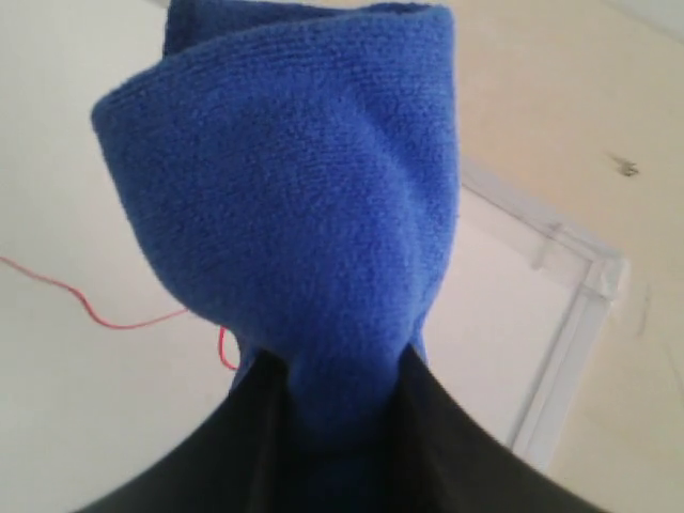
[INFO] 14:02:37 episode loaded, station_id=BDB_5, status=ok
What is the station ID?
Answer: The station ID is BDB_5.
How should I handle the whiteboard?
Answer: Keep it flat and steady, and wipe its surface gently to avoid scratching it.
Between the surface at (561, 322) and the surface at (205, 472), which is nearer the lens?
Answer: The surface at (205, 472).
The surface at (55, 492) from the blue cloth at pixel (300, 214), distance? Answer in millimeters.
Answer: 164 millimetres.
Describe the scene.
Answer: A dark gripper holds a folded blue cloth over a white board with a pale frame. A wavy red line runs across the board, which lies on a light tan surface with a small dark mark.
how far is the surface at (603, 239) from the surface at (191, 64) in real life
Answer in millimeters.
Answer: 228 millimetres.
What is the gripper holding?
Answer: A blue cloth.
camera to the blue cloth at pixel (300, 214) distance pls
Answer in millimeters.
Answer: 85 millimetres.
